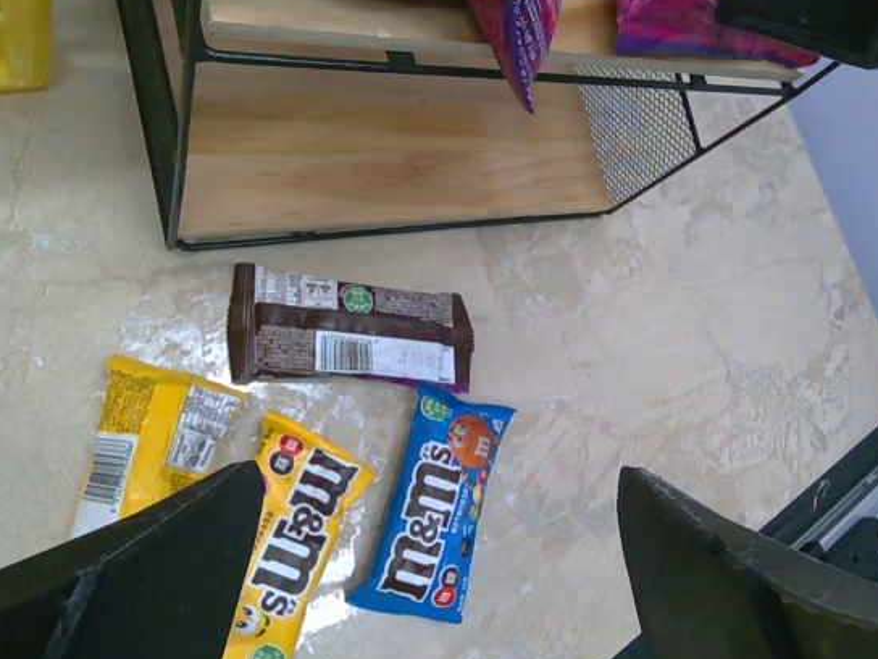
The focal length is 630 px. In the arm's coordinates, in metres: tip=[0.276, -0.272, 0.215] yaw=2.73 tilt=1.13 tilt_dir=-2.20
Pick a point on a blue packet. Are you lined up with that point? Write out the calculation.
Blue packet: pixel (423, 559)
Where the gripper would land if lowered straight down: (291, 505)
Gap right in the image: about 0.070 m
Gap up in the image: about -0.026 m
Image right, in the arm's axes = (cos(yaw), sin(yaw)) = (cos(2.73), sin(2.73)) = (-0.916, 0.400)
Image up, in the arm's axes = (-sin(yaw), cos(yaw)) = (-0.400, -0.916)
Move = gap right * image right + gap up * image up = 0.070 * (-0.916, 0.400) + (-0.026) * (-0.400, -0.916) = (-0.054, 0.052) m
Target = tip + move = (0.276, -0.272) + (-0.054, 0.052) = (0.222, -0.220) m
Length of the move = sqrt((-0.054)^2 + 0.052^2) = 0.075 m
Lined up (within 0.02 m)? 0.075 >= 0.02, so no
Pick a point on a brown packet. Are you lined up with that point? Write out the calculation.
Brown packet: pixel (297, 325)
Where the gripper would land if lowered straight down: (291, 505)
Gap right in the image: about -0.002 m
Gap up in the image: about 0.093 m
Image right, in the arm's axes = (cos(yaw), sin(yaw)) = (cos(2.73), sin(2.73)) = (-0.916, 0.400)
Image up, in the arm's axes = (-sin(yaw), cos(yaw)) = (-0.400, -0.916)
Move = gap right * image right + gap up * image up = -0.002 * (-0.916, 0.400) + 0.093 * (-0.400, -0.916) = (-0.035, -0.086) m
Target = tip + move = (0.276, -0.272) + (-0.035, -0.086) = (0.241, -0.358) m
Length of the move = sqrt((-0.035)^2 + (-0.086)^2) = 0.093 m
Lined up (within 0.02 m)? 0.093 >= 0.02, so no
